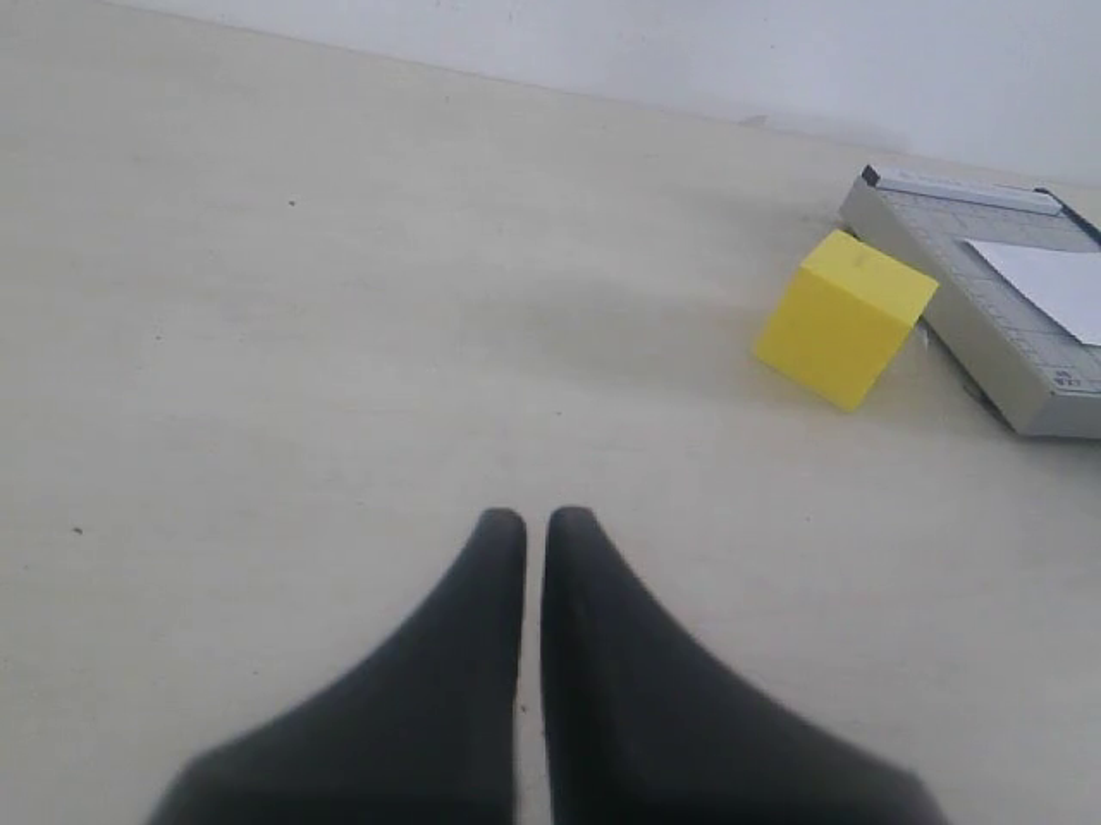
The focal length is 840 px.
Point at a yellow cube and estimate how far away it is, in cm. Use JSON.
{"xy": [843, 320], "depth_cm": 41.5}
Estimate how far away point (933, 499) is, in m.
0.398
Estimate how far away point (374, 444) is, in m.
0.338
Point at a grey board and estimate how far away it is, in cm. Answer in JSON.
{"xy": [1015, 384], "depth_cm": 45.8}
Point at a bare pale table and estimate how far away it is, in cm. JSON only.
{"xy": [260, 432], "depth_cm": 32.9}
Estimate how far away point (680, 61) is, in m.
0.667
